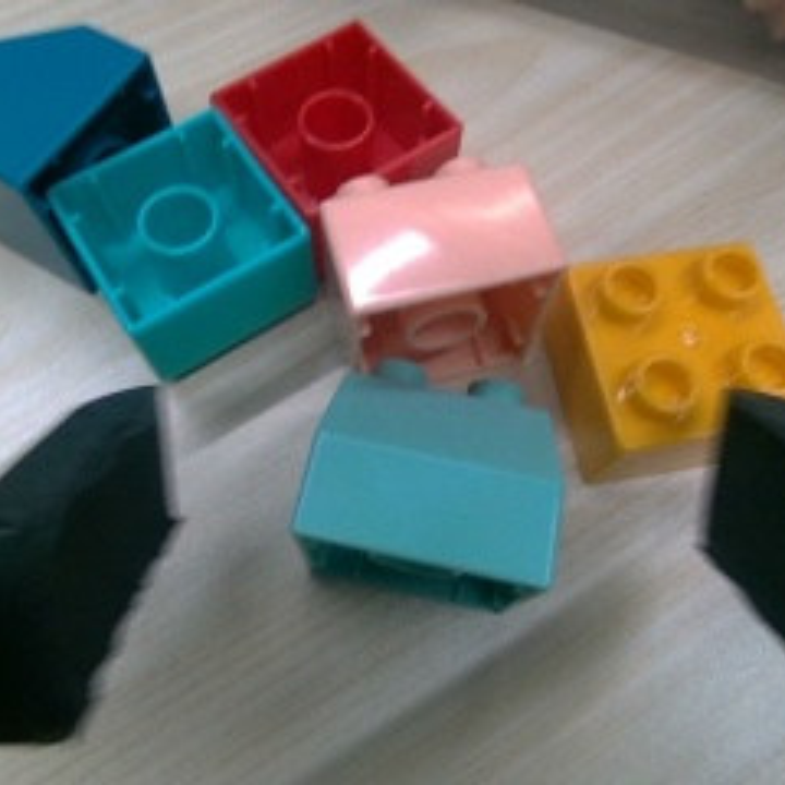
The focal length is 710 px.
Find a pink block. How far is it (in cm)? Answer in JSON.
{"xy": [446, 256], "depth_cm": 10.0}
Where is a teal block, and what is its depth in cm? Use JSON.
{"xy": [181, 220], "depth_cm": 11.7}
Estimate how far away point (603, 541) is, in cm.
11.6
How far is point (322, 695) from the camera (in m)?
0.107
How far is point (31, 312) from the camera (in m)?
0.132
